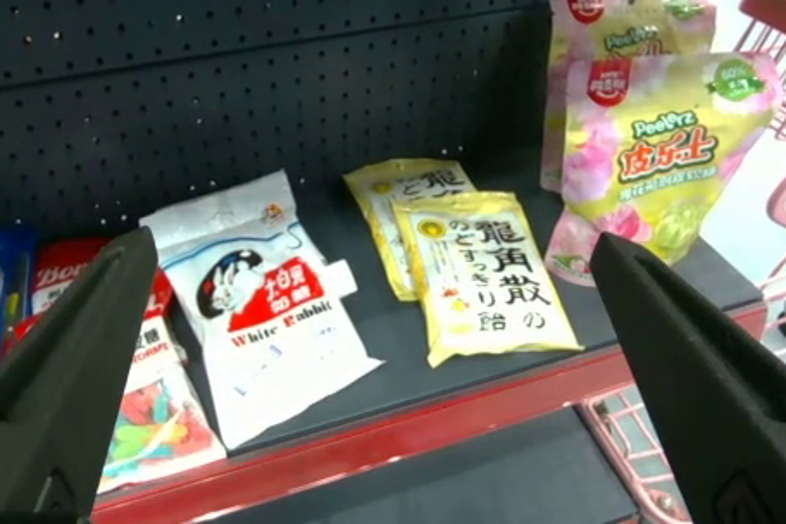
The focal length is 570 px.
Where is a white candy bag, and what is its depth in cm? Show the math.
Location: (254, 280)
Opposite edges: (193, 330), (346, 273)
Span in the image = √((346 - 193)² + (330 - 273)²) = 163 px
Real span ≈ 14.0 cm
Distance from the camera = focal length · real span / span in the image = 570 · 14.0 / 163 = 49.0 cm
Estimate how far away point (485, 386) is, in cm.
46.1
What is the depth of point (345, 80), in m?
0.55
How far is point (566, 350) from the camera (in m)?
0.48
